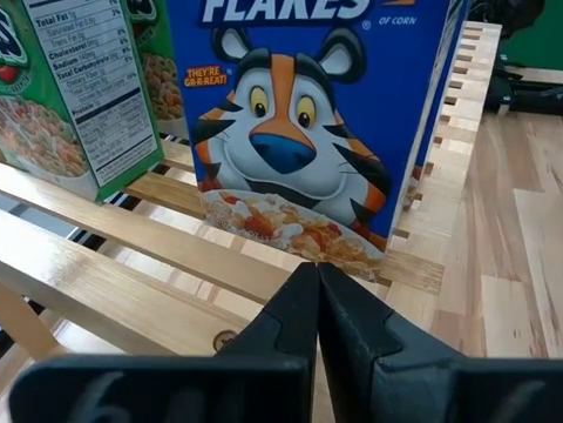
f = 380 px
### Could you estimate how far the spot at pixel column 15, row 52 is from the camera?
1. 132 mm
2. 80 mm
1

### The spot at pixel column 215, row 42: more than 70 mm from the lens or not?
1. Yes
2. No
1

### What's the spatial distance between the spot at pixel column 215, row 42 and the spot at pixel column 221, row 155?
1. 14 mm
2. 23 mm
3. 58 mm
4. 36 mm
4

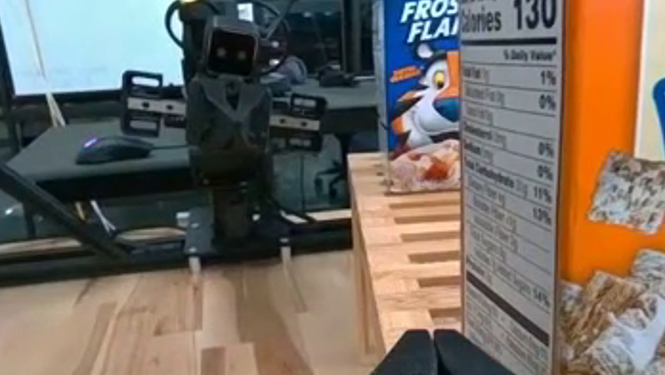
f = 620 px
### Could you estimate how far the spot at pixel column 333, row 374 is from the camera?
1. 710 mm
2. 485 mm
2

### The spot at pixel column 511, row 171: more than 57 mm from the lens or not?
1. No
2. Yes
2

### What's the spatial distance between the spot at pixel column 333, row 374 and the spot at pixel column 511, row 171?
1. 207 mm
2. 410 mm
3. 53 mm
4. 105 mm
2

